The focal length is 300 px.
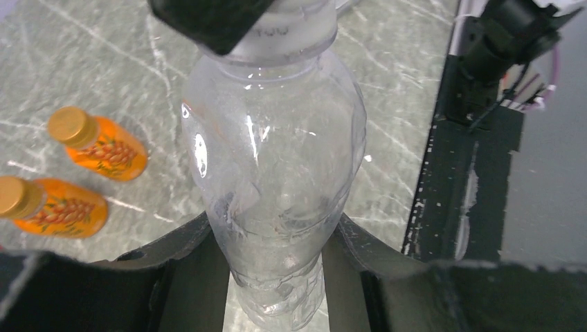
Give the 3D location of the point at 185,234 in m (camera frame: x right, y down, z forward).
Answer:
(-0.034, 0.021, 0.094)

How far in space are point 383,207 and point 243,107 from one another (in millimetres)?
360

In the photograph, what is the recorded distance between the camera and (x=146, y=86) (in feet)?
1.477

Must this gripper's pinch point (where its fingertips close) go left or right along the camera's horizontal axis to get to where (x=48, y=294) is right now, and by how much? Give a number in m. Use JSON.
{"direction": "left", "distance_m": 0.026}

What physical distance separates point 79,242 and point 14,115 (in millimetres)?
224

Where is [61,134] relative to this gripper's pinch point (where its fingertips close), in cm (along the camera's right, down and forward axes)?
(-22.7, -5.1, 14.8)

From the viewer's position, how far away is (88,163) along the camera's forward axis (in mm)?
338

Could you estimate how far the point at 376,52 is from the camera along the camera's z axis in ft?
1.557

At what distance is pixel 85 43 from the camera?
0.474m

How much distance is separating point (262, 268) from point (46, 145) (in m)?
0.475

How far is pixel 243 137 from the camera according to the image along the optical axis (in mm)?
71

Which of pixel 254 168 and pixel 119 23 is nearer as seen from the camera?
pixel 254 168

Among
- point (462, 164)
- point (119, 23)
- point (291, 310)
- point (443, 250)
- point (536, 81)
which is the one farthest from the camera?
point (119, 23)

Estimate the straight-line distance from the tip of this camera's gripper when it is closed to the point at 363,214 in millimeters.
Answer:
268

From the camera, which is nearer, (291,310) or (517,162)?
(291,310)

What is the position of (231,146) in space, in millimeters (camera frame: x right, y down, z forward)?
(-15, -5, 73)

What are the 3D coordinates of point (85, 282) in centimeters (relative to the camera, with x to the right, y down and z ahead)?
(-3.0, 1.7, 4.3)

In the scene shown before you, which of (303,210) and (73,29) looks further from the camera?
(73,29)

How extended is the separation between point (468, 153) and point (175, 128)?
41.9 centimetres

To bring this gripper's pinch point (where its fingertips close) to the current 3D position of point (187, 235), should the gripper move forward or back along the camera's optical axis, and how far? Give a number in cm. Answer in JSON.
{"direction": "back", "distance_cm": 5.5}

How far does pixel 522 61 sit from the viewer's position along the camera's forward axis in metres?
0.367

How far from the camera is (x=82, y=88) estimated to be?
1.472ft

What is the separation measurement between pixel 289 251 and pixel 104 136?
0.323 meters

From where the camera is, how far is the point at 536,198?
1.312ft

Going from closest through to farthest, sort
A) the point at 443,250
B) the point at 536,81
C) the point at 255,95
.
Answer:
the point at 255,95
the point at 443,250
the point at 536,81

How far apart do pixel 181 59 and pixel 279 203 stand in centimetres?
46.2

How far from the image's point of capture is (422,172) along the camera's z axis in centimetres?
41.3
